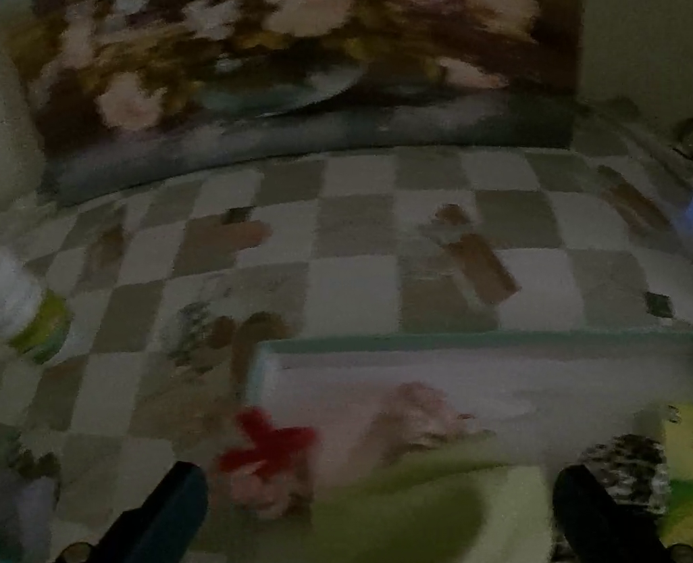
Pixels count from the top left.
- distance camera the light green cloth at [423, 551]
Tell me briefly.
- It's roughly 13.1cm from the lens.
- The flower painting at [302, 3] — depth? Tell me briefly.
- Its depth is about 31.9cm.
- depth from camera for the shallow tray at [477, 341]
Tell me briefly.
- Approximately 23.1cm.
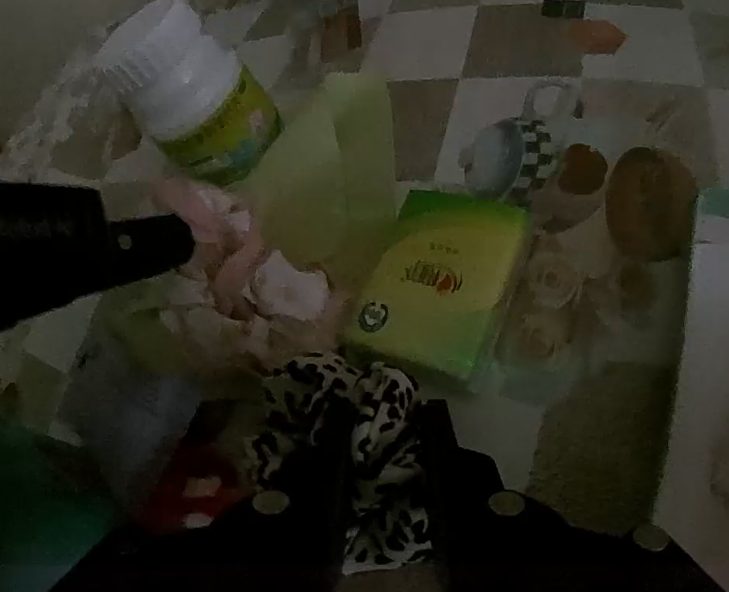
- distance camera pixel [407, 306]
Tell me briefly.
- It's roughly 16.0cm from the lens.
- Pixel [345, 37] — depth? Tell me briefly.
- Its depth is about 28.3cm.
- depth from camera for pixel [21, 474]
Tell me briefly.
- Approximately 13.6cm.
